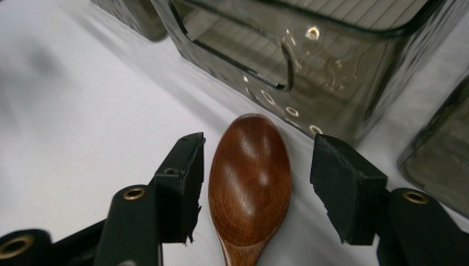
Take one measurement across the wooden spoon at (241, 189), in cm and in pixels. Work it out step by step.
Physical span: about 4.0 cm
Opposite edges: (208, 189), (291, 189)
Span in the image = 291 - 208 = 83 px
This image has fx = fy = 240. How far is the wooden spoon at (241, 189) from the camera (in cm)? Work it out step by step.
Distance = focal length * physical span / span in the image = 240 * 4.0 / 83 = 11.6 cm
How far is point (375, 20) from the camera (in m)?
0.158
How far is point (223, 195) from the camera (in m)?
0.114
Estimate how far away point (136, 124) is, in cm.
16.9
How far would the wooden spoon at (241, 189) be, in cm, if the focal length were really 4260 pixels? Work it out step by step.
Distance = focal length * physical span / span in the image = 4260 * 4.0 / 83 = 205.3 cm
